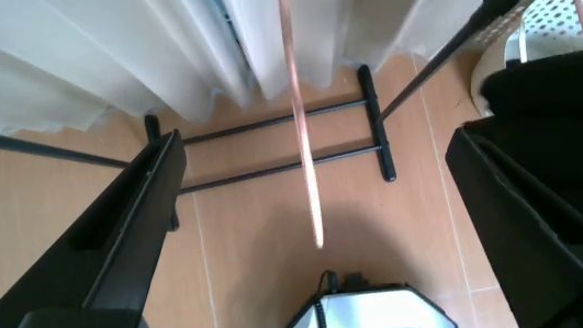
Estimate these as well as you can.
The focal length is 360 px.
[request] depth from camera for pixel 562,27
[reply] 1.093 metres
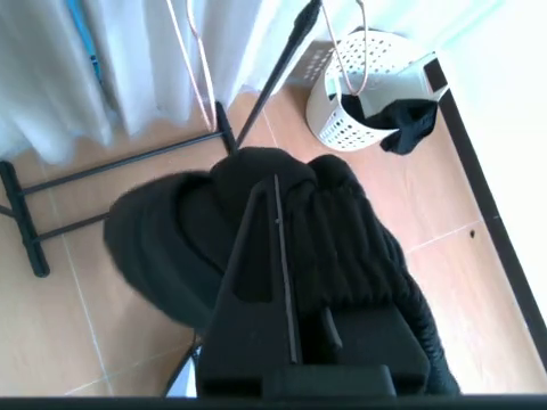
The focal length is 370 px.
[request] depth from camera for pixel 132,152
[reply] 1.342 metres
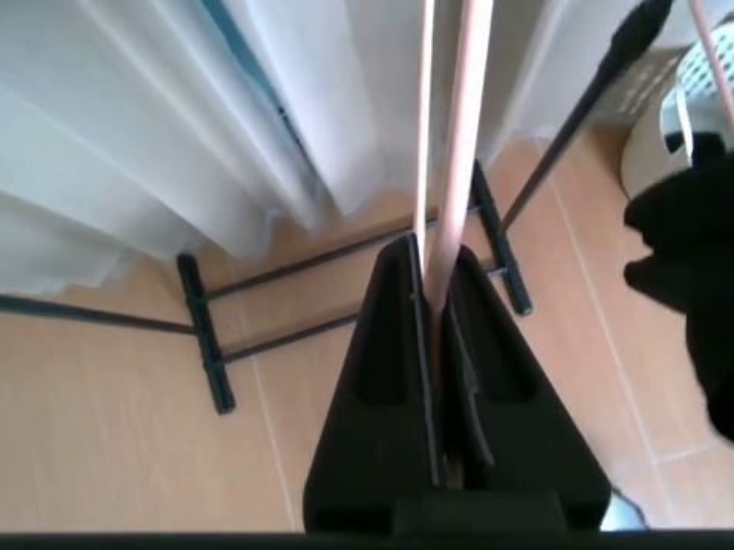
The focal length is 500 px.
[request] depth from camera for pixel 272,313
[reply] 1.251 metres
